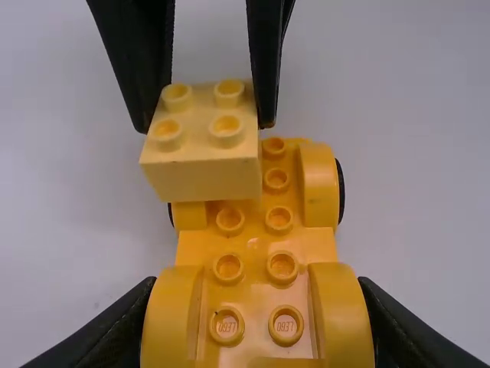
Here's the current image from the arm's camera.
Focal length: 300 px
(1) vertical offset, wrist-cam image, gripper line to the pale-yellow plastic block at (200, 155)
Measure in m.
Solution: 0.046 up
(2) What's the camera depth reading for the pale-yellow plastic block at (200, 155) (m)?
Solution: 0.077
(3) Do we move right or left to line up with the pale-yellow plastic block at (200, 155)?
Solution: left
